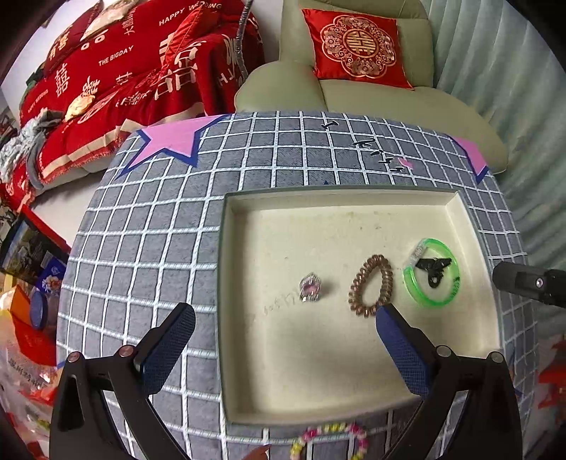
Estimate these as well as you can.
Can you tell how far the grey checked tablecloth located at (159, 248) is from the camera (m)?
approx. 0.220 m
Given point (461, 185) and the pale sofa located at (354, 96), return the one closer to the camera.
point (461, 185)
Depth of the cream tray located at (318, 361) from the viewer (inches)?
approx. 6.7 in
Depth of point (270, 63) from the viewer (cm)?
approx. 56.3 cm
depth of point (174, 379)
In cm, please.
approx. 15.9 cm
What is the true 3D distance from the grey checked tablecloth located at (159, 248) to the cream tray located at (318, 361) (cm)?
approx. 20.4 cm
